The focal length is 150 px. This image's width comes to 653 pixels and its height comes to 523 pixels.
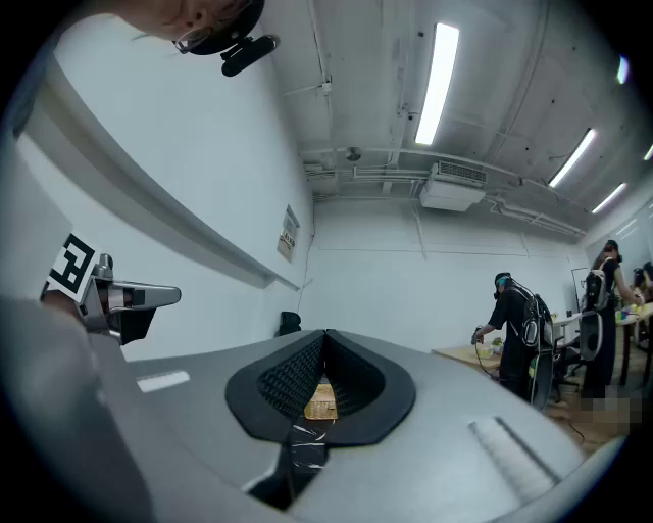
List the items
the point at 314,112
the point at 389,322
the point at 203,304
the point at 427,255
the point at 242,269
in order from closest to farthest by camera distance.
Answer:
the point at 203,304, the point at 242,269, the point at 314,112, the point at 389,322, the point at 427,255

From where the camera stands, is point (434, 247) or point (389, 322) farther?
point (434, 247)

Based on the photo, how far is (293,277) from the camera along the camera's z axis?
1759mm

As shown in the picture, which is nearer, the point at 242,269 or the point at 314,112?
the point at 242,269

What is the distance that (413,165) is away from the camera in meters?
2.07

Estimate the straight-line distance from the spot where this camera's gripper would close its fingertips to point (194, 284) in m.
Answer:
0.96

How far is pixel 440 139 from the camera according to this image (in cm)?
156.3

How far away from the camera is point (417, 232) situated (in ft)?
7.24

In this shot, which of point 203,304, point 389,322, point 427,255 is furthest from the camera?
point 427,255

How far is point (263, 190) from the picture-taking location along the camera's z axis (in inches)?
43.69

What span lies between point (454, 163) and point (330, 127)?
1.67 m

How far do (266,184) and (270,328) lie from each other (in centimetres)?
130.3

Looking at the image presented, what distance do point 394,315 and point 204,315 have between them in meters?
1.95

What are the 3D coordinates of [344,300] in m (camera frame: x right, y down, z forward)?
(0.219, 0.608, 1.968)

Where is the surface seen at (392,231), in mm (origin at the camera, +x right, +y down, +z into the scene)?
(1007, -366, 2273)

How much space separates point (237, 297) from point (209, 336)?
1.158 feet

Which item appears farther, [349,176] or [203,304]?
[349,176]

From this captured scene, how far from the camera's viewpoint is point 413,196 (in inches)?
90.52

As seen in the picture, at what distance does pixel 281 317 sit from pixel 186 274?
1096 millimetres

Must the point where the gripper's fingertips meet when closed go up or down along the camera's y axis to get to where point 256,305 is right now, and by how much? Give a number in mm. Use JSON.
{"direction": "down", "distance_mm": 416}

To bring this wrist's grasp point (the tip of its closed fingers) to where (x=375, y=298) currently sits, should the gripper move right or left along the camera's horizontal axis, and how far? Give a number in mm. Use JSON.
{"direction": "right", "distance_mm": 639}

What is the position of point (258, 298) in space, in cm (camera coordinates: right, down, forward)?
(-64.5, 41.1, 133.1)

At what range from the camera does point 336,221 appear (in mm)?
2475

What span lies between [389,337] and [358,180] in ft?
7.31

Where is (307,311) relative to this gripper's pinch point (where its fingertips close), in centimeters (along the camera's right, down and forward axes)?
(-26.4, 70.3, 187.2)

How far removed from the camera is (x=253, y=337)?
120.8 centimetres

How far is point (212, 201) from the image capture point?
0.66 metres
